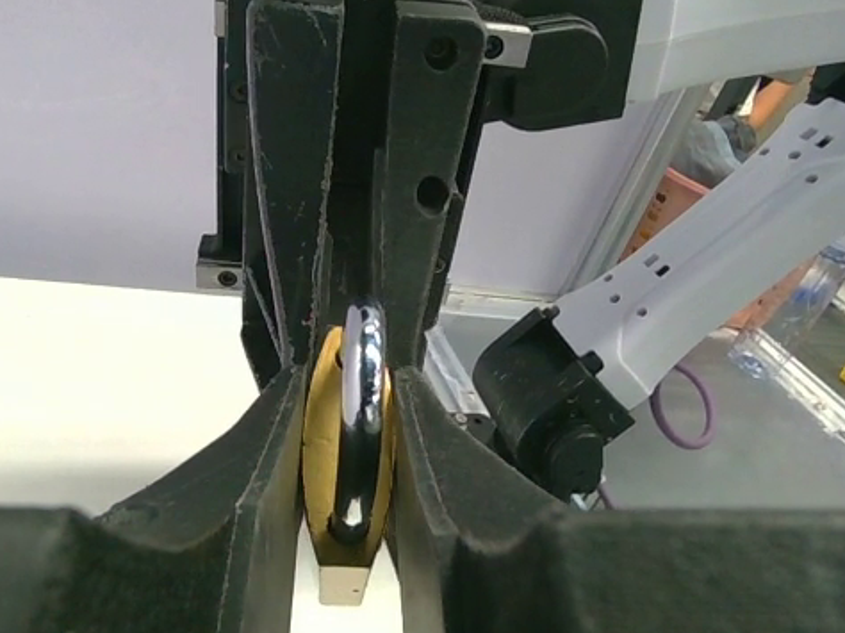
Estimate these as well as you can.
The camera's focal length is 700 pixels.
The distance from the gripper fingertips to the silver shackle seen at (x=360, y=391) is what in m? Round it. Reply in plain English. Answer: 0.03 m, roughly.
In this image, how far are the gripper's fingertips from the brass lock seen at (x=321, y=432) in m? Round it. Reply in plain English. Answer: The brass lock seen at (x=321, y=432) is 0.03 m away.
